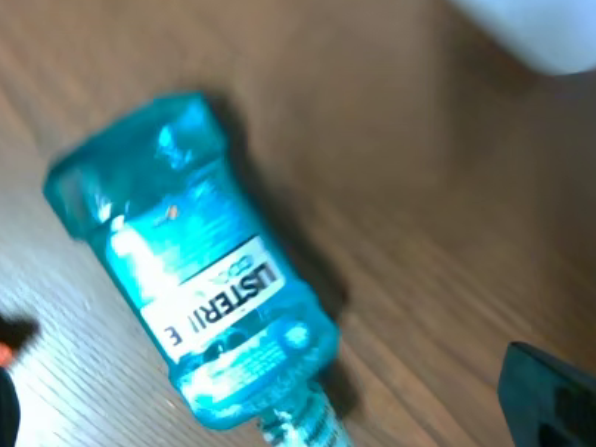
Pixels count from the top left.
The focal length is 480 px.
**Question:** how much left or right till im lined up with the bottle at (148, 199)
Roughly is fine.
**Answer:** Left 4 cm

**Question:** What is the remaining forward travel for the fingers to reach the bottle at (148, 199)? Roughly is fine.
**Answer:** About 11 cm

